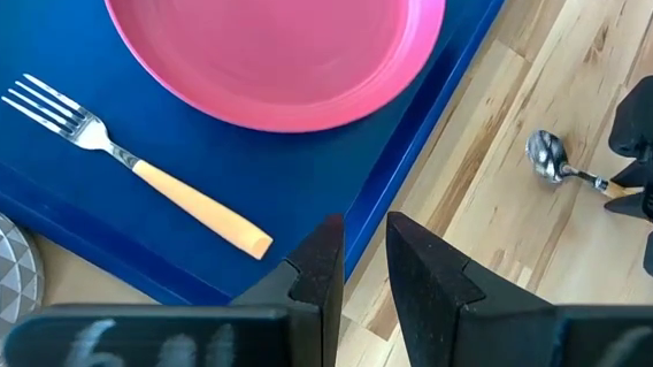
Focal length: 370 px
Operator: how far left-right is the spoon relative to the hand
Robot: Right 174 millimeters.
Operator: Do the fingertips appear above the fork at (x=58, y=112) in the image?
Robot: No.
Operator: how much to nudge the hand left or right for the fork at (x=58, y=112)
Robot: Left 208 millimeters.
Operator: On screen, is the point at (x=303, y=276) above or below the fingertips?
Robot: Below.
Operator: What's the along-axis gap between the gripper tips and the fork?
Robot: 162 millimeters.
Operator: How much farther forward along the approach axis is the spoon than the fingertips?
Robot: 215 millimeters.
